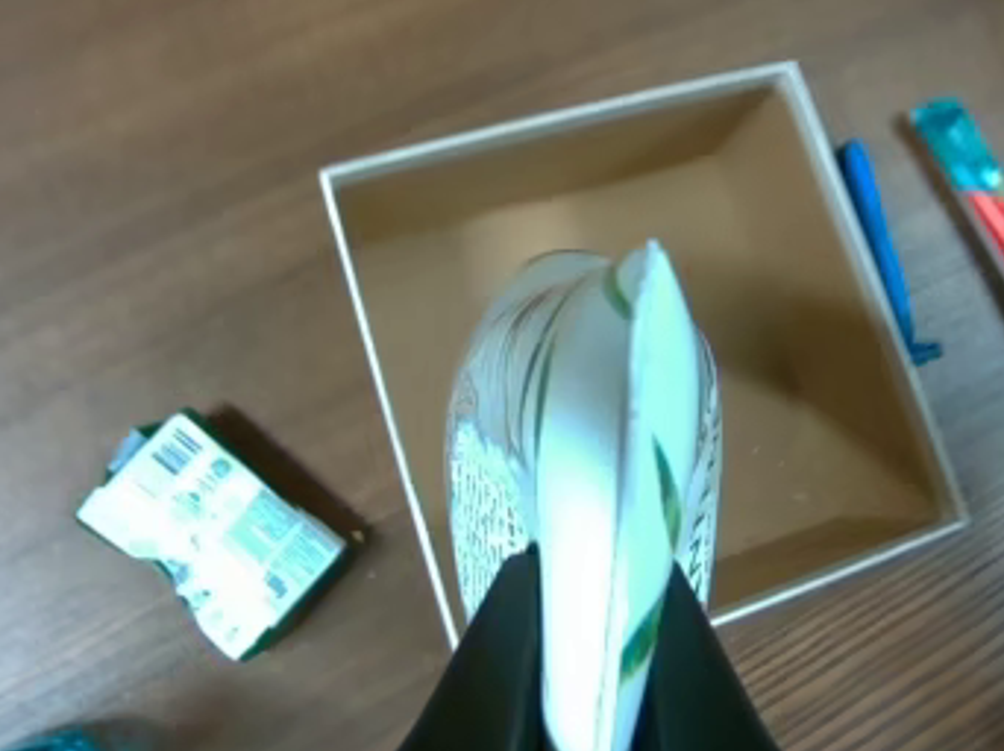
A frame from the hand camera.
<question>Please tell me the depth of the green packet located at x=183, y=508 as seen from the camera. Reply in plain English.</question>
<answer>Along the camera's viewing axis, the green packet located at x=183, y=508 is 36.1 cm out.</answer>
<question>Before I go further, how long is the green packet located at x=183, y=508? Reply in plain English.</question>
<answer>The overall length of the green packet located at x=183, y=508 works out to 9.3 cm.</answer>
